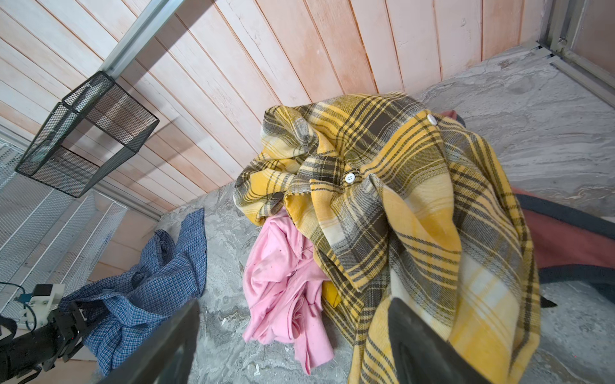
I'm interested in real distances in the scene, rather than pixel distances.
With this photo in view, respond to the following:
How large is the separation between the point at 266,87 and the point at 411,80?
0.312m

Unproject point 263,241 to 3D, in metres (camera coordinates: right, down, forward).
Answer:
(-0.049, 0.087, 0.366)

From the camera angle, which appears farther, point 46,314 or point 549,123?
point 46,314

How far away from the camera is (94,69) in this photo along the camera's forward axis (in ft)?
1.590

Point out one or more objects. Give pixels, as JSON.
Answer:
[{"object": "faded red cloth", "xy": [565, 239]}]

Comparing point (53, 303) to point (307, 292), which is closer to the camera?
point (307, 292)

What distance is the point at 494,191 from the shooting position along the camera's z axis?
195 millimetres

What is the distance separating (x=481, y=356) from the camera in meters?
0.154

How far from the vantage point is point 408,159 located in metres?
0.221

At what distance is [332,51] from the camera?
428 millimetres

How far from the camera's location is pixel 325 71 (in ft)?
1.498

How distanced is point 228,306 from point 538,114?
1.927 feet

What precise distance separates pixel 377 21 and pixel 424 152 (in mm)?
306

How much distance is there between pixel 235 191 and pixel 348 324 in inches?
10.86

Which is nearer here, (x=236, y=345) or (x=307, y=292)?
(x=307, y=292)

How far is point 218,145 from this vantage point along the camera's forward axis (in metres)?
0.624

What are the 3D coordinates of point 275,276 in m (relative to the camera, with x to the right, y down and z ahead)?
(-0.024, 0.120, 0.307)

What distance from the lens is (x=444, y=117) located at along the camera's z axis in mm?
239
